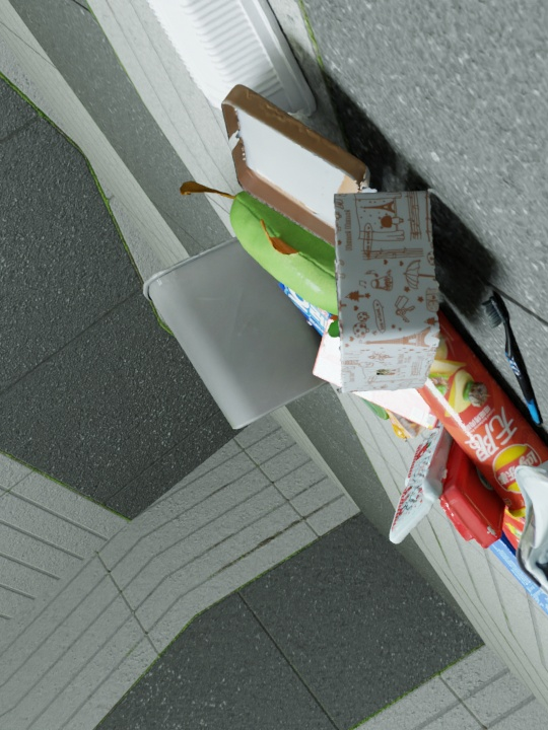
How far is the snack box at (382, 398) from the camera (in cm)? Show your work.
Edge pixels: (316, 356), (437, 420)
Real size across the view ≈ 15.0 cm
Size in pixels = √((437 - 316)² + (420 - 356)²) = 137 px
Focal length ≈ 930 px
Distance = focal length × real size / size in pixels = 930 × 15.0 / 137 = 101.8 cm
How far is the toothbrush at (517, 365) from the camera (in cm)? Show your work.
Edge pixels: (489, 294), (542, 421)
Real size across the view ≈ 12.1 cm
Size in pixels = √((542 - 489)² + (421 - 294)²) = 138 px
Distance = focal length × real size / size in pixels = 930 × 12.1 / 138 = 81.5 cm
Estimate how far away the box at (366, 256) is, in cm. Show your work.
Edge pixels: (241, 84), (397, 389)
Real size across the view ≈ 29.1 cm
Size in pixels = √((397 - 241)² + (389 - 84)²) = 343 px
Distance = focal length × real size / size in pixels = 930 × 29.1 / 343 = 78.9 cm
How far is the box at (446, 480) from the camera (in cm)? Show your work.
Edge pixels: (433, 428), (488, 547)
Real size across the view ≈ 13.7 cm
Size in pixels = √((488 - 433)² + (547 - 428)²) = 131 px
Distance = focal length × real size / size in pixels = 930 × 13.7 / 131 = 97.3 cm
